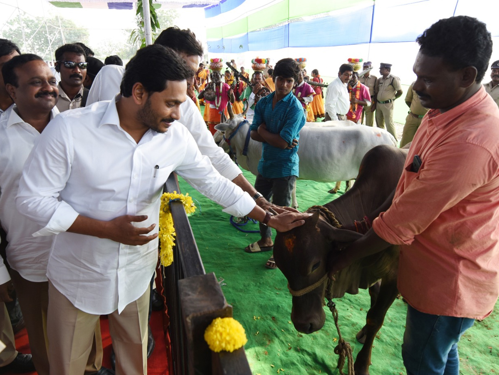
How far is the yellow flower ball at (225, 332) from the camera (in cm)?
89.2
